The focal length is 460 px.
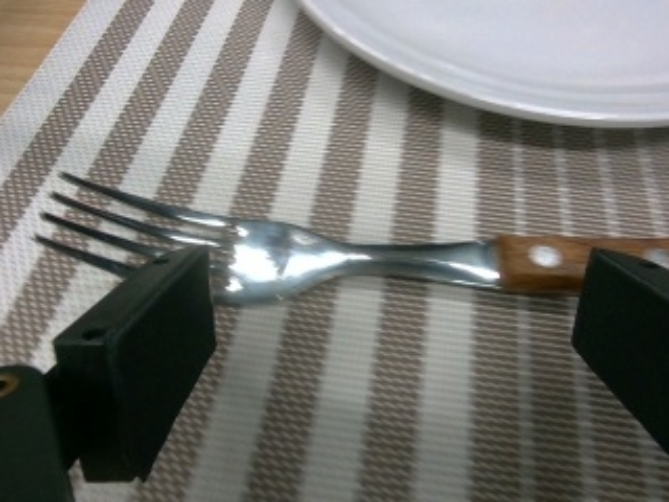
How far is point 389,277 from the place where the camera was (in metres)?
0.117

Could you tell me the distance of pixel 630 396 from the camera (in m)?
0.076

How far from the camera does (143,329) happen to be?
6.8 centimetres

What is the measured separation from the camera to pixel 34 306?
0.381 ft

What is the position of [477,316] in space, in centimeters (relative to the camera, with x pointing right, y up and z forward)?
(3.6, -1.6, 11.1)

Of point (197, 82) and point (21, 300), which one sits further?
point (197, 82)

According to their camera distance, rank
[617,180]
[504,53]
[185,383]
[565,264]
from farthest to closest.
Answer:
1. [504,53]
2. [617,180]
3. [565,264]
4. [185,383]

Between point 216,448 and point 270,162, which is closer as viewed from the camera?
point 216,448

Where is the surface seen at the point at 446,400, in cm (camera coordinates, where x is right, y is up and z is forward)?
(2.5, -3.4, 10.2)

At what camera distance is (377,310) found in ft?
0.371

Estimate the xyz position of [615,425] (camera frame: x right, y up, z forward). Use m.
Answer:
(0.062, -0.039, 0.098)

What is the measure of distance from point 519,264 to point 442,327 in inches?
0.94

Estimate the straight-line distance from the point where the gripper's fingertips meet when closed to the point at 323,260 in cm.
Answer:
1.7

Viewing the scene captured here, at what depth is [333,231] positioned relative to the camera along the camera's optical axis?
0.125 m

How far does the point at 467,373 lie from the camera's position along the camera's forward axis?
105 millimetres

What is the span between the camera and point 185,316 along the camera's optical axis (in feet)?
0.265

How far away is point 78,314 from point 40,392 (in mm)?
63

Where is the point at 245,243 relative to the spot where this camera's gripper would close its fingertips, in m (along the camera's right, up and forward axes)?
(-0.036, 0.008, 0.011)

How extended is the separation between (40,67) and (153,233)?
87mm

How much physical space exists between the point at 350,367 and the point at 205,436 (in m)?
0.035

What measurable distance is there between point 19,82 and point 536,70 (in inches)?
6.85

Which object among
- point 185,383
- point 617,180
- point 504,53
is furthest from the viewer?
point 504,53

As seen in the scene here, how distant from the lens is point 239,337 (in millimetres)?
111

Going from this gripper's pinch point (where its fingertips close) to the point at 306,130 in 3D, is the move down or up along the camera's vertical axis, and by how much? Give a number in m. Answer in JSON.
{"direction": "up", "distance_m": 0.044}

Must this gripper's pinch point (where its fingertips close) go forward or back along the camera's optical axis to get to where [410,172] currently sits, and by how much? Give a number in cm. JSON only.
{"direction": "forward", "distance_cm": 2.2}

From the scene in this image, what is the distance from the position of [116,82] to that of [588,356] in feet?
0.538
